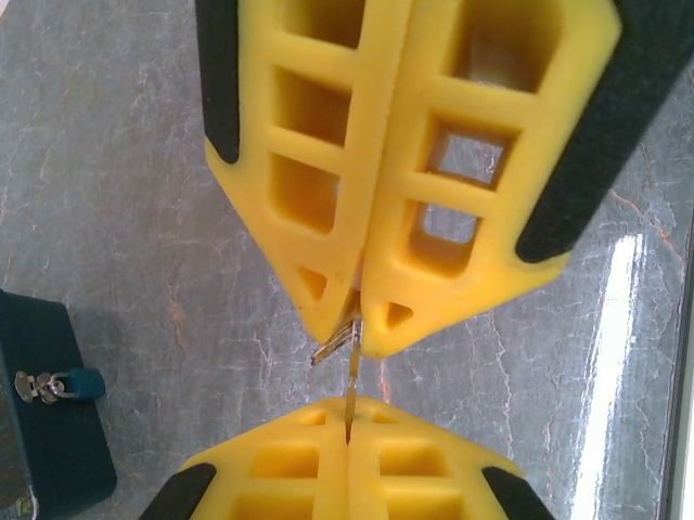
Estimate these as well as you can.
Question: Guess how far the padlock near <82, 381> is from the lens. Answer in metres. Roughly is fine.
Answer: The padlock near <82, 381> sits about 0.33 m away.

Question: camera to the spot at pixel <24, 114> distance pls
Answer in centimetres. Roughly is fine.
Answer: Somewhere near 44 cm.

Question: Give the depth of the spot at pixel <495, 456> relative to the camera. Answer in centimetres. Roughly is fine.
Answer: 7 cm.

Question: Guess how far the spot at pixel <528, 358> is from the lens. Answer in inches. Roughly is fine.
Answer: Depth: 12 in.

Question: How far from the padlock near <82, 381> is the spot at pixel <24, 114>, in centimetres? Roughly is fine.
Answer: ~30 cm

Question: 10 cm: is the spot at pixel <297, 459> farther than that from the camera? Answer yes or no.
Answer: No

